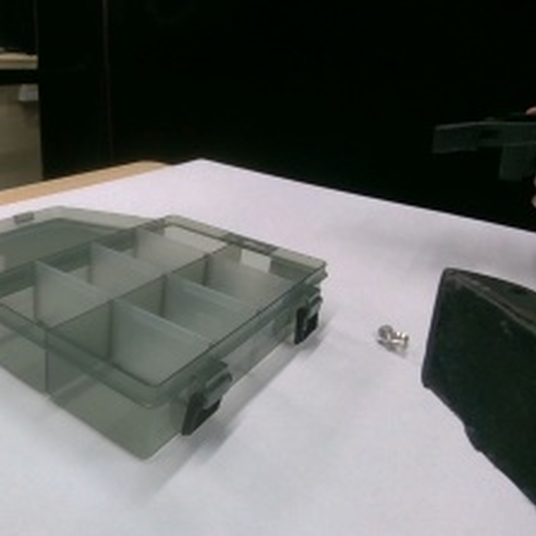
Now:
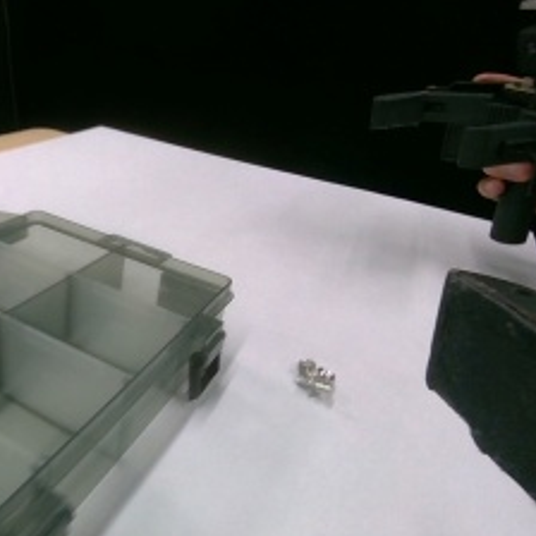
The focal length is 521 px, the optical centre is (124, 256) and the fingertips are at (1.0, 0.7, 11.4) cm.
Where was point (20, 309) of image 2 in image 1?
[179, 272]
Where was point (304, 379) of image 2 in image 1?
[384, 339]
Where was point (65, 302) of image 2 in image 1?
[203, 274]
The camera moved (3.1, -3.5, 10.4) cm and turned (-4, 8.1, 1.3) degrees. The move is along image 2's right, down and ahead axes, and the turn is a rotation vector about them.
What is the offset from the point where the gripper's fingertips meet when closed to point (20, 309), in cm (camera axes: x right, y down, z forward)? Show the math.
Match in image 1: (179, 272)
Lens distortion: small
Corrected for the turn = (179, 272) rotated by (4, -8.1, -1.3) degrees = (105, 235)
Disparity in x = 105 - 20 = 85 px
Pixels from centre = 105 - 124 = -19 px
Depth = (focal length × move right - pixels from centre × move ahead) / disparity = (521 × 3.1 - (-19) × 10.4) / 85 = (1615.1 - (-197.6)) / 85 = 1812.7 / 85 = 21.3 cm
Right of the camera = (x - centre x) × depth / focal length = (20 - 124) × 21.3 / 521 = -4.3 cm
Down from the camera = (y - centre y) × depth / focal length = (309 - 256) × 21.3 / 521 = 2.2 cm
Offset = (right, down, depth) - fingertips = (-4.3, 2.2, 21.3) - (1.0, 0.7, 11.4) = (-5.3, 1.5, 9.9) cm
Between the fingers? no
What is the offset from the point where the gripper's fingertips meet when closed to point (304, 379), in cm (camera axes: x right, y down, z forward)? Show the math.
Match in image 1: (384, 339)
Lens distortion: small
Corrected for the turn = (384, 339) rotated by (4, -8.1, -1.3) degrees = (297, 294)
Disparity in y = 294 - 379 = -85 px
Pixels from centre = 294 - 256 = 38 px
Depth = (focal length × move down - pixels from centre × move ahead) / disparity = (521 × (-3.5) - 38 × 10.4) / (-85) = (-1823.5 - 395.2) / (-85) = -2218.7 / (-85) = 26.1 cm
Right of the camera = (x - centre x) × depth / focal length = (304 - 124) × 26.1 / 521 = 9.0 cm
Down from the camera = (y - centre y) × depth / focal length = (379 - 256) × 26.1 / 521 = 6.2 cm
Offset = (right, down, depth) - fingertips = (9.0, 6.2, 26.1) - (1.0, 0.7, 11.4) = (8.0, 5.5, 14.7) cm
Between the fingers? no
